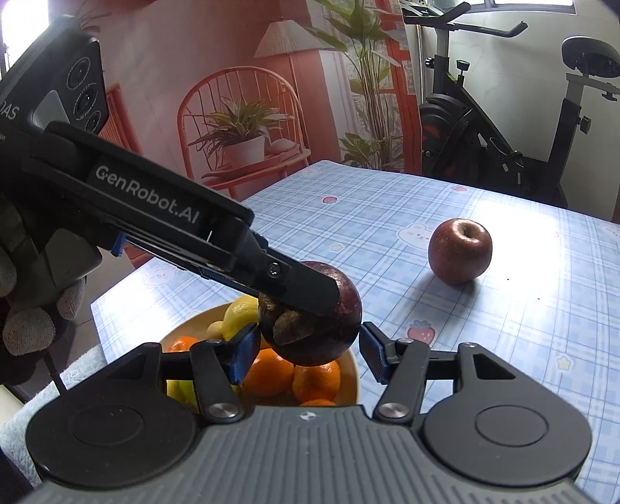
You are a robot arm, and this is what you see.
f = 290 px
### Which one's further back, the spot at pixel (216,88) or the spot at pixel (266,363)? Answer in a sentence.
The spot at pixel (216,88) is farther.

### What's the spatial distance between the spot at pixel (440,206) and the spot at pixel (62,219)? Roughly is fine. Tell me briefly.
roughly 426 mm

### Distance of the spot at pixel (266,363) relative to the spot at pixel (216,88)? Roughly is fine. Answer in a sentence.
It comes to 849 mm.

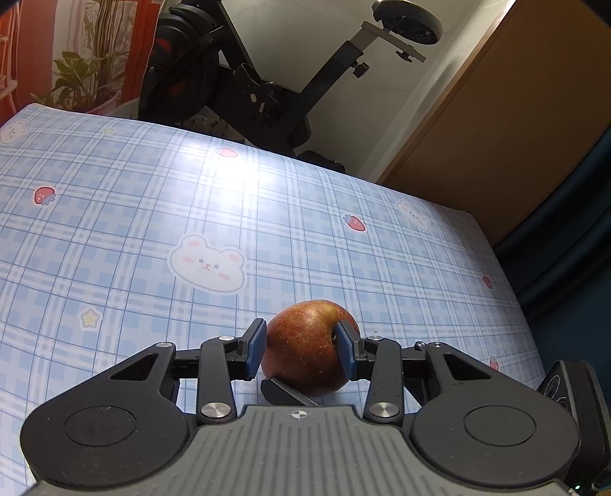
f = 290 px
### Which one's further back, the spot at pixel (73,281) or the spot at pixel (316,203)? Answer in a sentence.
The spot at pixel (316,203) is farther.

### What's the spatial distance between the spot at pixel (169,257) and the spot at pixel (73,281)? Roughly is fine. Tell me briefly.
roughly 86 mm

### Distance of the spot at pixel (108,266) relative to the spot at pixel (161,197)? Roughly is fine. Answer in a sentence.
It comes to 90 mm.

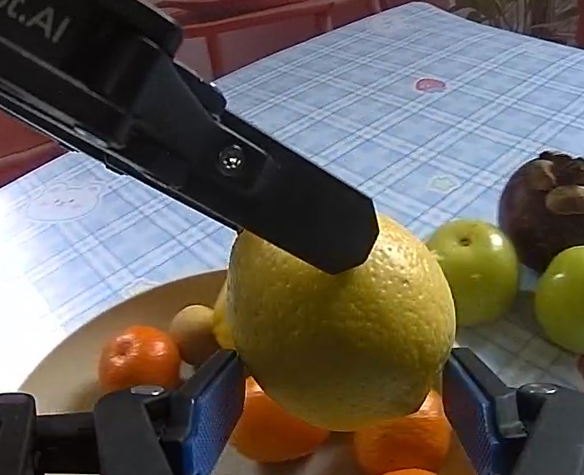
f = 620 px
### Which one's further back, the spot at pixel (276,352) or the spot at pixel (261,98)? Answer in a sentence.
The spot at pixel (261,98) is farther.

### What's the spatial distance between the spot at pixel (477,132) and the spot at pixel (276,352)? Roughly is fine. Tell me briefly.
roughly 329 mm

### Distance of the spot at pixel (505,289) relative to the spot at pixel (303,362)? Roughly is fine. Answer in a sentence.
It comes to 156 mm.

